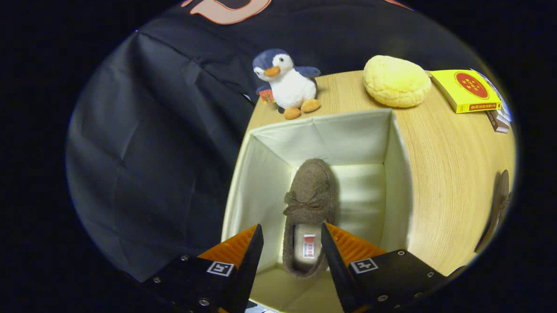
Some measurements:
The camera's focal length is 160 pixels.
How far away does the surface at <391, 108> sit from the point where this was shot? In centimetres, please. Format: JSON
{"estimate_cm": 29}
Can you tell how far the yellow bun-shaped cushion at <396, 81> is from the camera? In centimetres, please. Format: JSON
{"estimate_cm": 21}
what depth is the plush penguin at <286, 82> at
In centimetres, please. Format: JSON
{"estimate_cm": 34}
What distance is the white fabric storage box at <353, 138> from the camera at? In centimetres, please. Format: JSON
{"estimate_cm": 19}
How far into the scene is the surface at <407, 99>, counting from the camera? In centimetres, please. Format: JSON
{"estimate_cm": 22}
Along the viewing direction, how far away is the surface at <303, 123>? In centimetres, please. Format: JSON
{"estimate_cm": 18}
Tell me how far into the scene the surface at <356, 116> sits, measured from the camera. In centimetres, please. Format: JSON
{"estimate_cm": 15}
